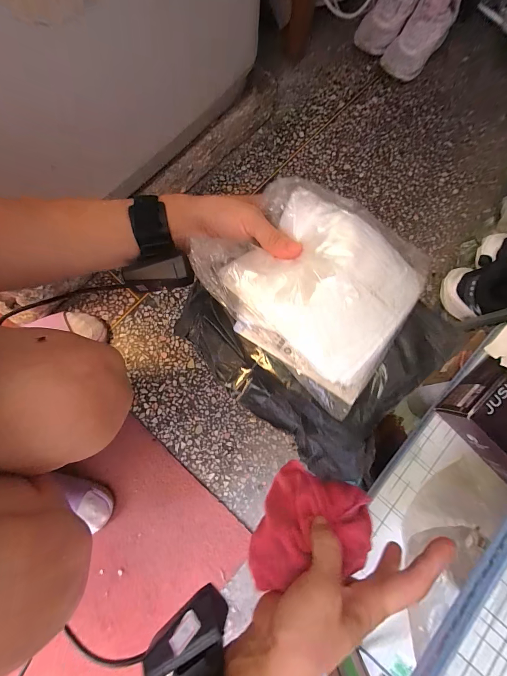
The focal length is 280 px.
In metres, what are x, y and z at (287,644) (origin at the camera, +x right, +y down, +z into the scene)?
(0.025, 0.222, 0.204)

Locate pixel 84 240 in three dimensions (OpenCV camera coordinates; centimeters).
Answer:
(-16.9, -9.8, 28.2)

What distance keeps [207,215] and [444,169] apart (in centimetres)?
74.9

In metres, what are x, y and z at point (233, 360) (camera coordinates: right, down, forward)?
(-0.020, 0.022, 0.280)

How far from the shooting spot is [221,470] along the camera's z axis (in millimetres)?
587

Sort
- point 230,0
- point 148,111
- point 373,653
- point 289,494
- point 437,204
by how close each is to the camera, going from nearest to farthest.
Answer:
1. point 289,494
2. point 373,653
3. point 230,0
4. point 148,111
5. point 437,204

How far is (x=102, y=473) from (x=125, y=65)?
70.6 centimetres

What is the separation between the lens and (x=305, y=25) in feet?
2.444

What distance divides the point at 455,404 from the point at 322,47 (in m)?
0.981

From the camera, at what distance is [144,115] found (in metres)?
0.501

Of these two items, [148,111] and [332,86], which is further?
[332,86]

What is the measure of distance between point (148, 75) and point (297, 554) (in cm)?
67.2

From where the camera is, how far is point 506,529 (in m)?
0.215

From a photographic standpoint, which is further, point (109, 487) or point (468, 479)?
point (109, 487)

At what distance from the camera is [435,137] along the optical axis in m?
0.728

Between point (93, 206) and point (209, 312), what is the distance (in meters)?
0.155

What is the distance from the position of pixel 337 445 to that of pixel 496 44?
3.781ft

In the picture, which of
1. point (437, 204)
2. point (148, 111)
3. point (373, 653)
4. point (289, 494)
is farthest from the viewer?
point (437, 204)

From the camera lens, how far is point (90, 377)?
0.263m

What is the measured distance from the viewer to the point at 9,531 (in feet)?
0.721

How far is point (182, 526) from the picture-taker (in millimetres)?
563

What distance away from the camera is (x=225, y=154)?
0.683 meters

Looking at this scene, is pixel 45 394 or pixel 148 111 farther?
pixel 148 111
